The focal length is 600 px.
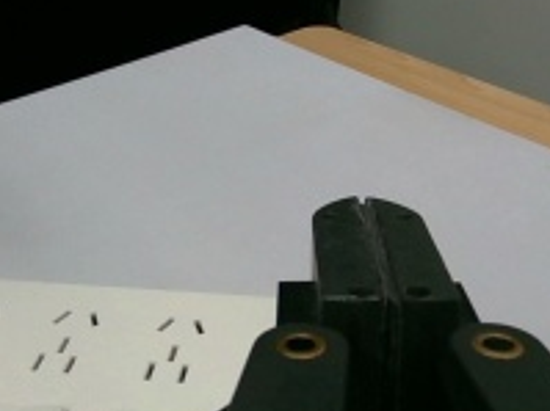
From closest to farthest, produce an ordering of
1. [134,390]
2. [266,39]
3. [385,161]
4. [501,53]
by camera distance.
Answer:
[134,390] → [385,161] → [266,39] → [501,53]

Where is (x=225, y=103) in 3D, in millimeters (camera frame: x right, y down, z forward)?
(-36, -76, 451)

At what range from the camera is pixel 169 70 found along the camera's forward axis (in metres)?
0.504

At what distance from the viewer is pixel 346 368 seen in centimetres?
6.8

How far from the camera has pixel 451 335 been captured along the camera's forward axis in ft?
0.226

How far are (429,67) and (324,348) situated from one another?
19.94 inches

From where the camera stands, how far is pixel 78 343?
236 millimetres

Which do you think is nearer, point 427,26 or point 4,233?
point 4,233

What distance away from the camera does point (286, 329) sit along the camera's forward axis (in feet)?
0.243

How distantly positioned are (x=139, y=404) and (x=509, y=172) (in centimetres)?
25.8

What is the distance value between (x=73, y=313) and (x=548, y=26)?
133.5cm

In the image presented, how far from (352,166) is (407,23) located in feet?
4.145

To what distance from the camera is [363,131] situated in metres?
0.410

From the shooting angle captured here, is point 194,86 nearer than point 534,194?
No

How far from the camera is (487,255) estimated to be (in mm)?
300

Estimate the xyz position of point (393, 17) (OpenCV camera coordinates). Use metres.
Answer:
(0.310, -0.486, 1.540)

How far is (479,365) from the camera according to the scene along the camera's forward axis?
6.3 centimetres

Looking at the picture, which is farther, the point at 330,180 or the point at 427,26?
the point at 427,26

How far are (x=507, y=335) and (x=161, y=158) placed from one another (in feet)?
1.115

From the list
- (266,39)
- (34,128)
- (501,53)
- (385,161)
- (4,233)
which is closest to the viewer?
(4,233)

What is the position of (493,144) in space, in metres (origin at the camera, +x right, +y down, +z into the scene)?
(0.144, -0.040, 0.387)

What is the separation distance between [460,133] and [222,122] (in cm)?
16.4

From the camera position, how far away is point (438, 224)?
0.323 meters
